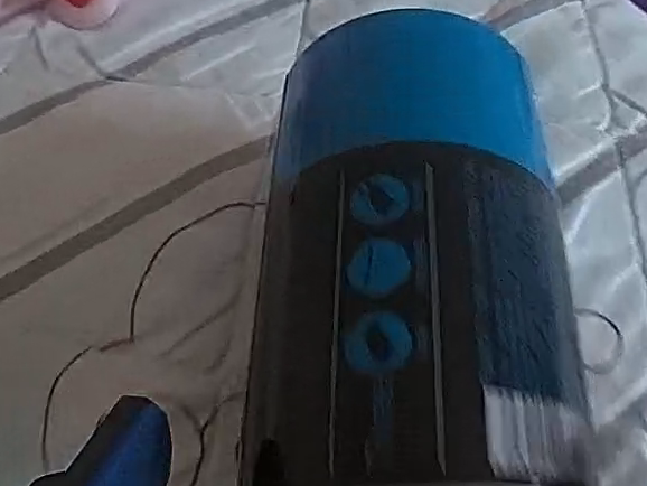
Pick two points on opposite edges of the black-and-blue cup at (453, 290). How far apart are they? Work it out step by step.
Real span ≈ 5.5 cm
Endpoints: (261, 290), (570, 290)
Span in pixels = 570 - 261 = 309 px
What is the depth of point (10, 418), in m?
0.143
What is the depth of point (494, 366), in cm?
10.3
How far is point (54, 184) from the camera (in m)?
0.186
